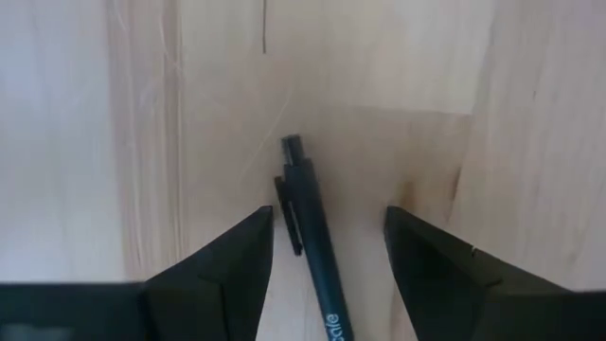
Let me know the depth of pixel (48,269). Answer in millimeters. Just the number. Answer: 120
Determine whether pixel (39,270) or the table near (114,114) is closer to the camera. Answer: table near (114,114)
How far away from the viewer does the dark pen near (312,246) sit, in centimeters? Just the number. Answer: 10.1
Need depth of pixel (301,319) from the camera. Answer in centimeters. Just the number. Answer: 11.9
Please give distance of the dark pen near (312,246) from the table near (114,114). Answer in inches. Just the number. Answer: 3.1
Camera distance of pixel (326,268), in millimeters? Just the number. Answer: 103
